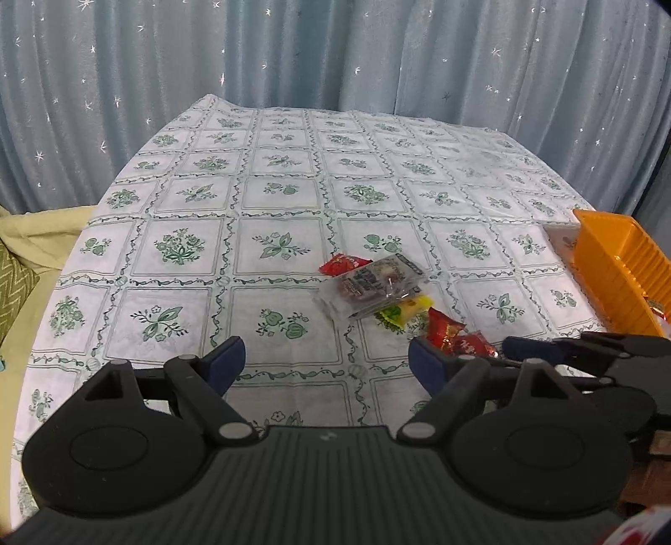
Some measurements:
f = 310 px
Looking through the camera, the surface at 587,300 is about 28 cm away.
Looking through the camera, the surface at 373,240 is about 31 cm away.
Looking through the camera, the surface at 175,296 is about 24 cm away.
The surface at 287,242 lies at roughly 30 cm from the camera.
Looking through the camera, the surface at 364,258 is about 29 cm away.
